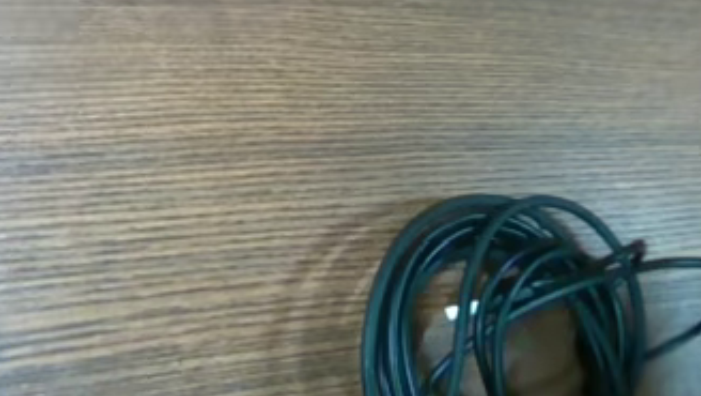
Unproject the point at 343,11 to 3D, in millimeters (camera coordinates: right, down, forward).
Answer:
(-2, -60, 228)

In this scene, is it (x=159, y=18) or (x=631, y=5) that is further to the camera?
(x=631, y=5)

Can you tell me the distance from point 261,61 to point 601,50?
12.7cm

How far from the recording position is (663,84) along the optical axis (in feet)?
0.856

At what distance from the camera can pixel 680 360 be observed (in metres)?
0.247

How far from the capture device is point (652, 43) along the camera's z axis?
0.859 ft

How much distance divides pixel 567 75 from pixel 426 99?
5.8 cm

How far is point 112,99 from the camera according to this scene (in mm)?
205

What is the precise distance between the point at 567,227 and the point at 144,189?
141 mm

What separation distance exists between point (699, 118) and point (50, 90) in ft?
0.755

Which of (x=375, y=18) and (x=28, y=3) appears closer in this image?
(x=28, y=3)

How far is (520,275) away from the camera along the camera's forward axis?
0.220m

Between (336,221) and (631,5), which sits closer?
(336,221)

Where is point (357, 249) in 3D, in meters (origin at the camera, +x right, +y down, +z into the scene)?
(0.003, 0.016, 0.219)

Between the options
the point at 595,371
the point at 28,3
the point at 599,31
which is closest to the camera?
the point at 28,3

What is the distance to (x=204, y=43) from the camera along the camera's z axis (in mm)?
214

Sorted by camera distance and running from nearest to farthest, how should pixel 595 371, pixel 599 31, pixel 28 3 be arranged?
pixel 28 3
pixel 595 371
pixel 599 31

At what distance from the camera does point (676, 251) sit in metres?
0.253

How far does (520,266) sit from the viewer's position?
0.222 metres

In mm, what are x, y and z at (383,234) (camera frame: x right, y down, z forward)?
(11, 12, 222)

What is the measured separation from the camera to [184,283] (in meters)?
0.203

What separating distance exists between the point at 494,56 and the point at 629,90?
0.058m

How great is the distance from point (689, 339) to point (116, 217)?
0.671 ft
